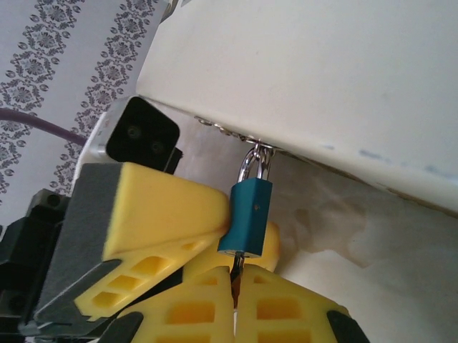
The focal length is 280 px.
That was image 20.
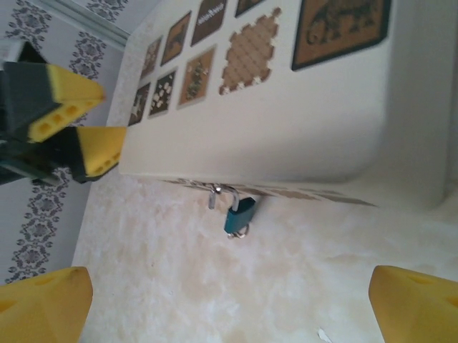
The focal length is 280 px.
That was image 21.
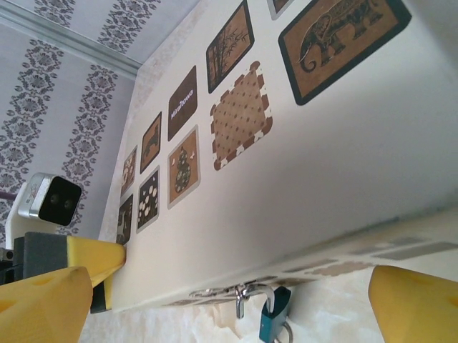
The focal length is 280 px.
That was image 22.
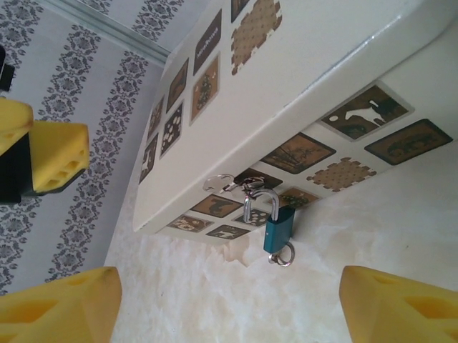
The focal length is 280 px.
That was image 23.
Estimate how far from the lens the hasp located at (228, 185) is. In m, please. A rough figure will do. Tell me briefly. 0.16 m or so.
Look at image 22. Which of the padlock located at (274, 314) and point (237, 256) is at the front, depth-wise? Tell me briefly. point (237, 256)
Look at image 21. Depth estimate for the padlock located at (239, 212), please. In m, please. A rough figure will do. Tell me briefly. Its depth is about 0.21 m.
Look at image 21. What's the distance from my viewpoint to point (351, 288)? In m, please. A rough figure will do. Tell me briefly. Depth: 0.16 m.
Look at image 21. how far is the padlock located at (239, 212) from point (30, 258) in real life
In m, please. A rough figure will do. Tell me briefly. Looks like 0.64 m.
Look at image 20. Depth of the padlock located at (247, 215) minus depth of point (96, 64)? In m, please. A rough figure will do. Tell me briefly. My estimate is -0.52 m.
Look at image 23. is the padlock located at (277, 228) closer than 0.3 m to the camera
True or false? True.
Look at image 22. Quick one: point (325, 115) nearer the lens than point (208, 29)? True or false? True.
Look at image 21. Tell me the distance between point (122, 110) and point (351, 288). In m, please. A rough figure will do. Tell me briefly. My estimate is 0.58 m.
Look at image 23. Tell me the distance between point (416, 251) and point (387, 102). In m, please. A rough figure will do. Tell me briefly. Close to 0.07 m.
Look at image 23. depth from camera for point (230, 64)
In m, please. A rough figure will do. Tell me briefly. Roughly 0.16 m from the viewpoint.
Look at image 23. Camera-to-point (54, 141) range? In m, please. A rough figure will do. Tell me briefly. I'd say 0.21 m.
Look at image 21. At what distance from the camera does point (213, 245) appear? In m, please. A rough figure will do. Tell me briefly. Maybe 0.26 m.
